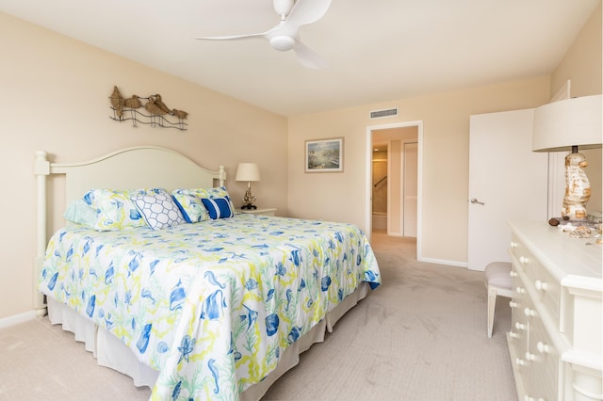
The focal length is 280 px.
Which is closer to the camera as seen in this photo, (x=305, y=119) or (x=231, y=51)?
(x=231, y=51)

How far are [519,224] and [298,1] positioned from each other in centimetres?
177

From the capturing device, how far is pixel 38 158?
2.26 metres

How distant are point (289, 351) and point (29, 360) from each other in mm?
1625

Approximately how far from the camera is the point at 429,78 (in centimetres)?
338

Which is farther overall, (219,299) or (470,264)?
(470,264)

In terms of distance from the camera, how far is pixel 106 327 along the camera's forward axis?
1569 millimetres

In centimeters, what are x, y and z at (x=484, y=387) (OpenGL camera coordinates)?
(100, -102, -154)

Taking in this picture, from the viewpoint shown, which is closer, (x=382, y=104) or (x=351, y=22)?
(x=351, y=22)

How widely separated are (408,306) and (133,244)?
2.28 meters

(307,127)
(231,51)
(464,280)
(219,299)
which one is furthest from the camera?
(307,127)

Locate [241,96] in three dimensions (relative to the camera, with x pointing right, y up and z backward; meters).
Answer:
(-0.86, 1.49, -4.05)

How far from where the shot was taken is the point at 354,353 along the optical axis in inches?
73.2

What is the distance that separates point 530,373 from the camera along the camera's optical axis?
122cm

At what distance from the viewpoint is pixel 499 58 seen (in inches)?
113

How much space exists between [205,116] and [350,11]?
2.29 m

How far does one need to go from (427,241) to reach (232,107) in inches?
134

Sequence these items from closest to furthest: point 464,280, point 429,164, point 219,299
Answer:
1. point 219,299
2. point 464,280
3. point 429,164

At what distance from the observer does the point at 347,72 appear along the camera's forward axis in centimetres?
323

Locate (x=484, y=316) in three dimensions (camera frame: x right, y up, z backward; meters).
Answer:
(1.53, -0.97, -2.36)

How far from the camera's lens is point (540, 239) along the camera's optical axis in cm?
121

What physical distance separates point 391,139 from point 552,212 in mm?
3590

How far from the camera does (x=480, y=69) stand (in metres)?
3.11
